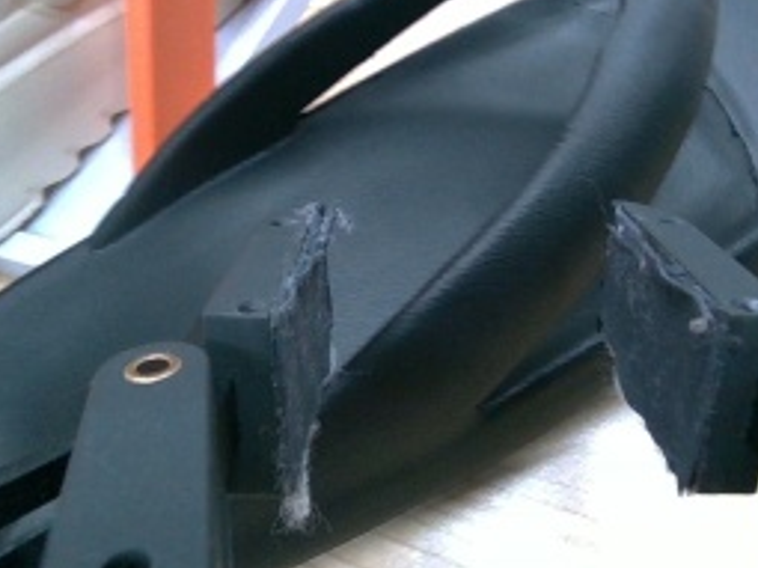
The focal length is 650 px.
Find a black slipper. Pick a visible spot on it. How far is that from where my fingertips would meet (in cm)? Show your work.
Where the fingertips would meet: pixel (465, 257), depth ≈ 11.2 cm
Black slipper: pixel (471, 156), depth ≈ 15.9 cm
Ahead = object depth − fingertip depth = 15.9 − 11.2 = 4.7 cm
Right of the fingertips ≈ 0.5 cm
Down from the fingertips ≈ -2.2 cm
Total distance = √(ahead² + right² + down²) = √(4.7² + 0.5² + (-2.2)²) = 5.2 cm
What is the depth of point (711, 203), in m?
0.144
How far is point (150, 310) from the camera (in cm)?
13.7
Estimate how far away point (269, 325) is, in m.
0.069
